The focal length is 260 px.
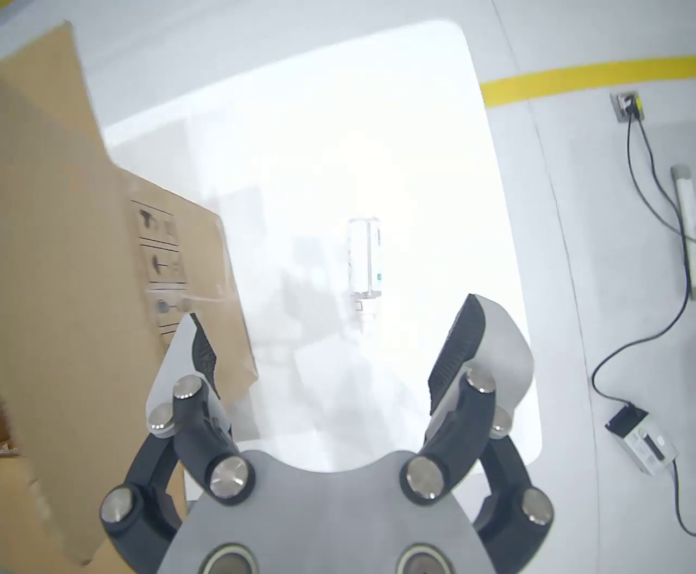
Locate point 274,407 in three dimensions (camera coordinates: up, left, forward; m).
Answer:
(-0.171, 0.091, 0.367)

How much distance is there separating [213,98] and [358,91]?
204mm

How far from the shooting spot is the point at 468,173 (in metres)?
0.327

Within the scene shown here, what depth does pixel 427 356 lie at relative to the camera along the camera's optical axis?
0.342m

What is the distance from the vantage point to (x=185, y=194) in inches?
14.56

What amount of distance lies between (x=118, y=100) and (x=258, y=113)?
1.319m

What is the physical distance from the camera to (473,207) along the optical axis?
329mm

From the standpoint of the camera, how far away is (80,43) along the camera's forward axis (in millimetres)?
1129

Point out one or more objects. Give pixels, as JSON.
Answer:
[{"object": "small clear bottle", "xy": [365, 258]}]

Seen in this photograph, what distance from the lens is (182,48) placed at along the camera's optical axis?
3.523 ft

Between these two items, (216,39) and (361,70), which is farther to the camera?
(216,39)

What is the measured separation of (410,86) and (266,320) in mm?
368

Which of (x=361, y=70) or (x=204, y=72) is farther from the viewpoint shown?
(x=204, y=72)

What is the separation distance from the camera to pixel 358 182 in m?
0.343

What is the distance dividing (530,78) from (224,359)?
1.426 meters

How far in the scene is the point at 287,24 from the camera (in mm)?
1023

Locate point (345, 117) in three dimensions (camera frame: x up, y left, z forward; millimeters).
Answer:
(222, -7, 340)

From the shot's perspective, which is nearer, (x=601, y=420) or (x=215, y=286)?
(x=215, y=286)
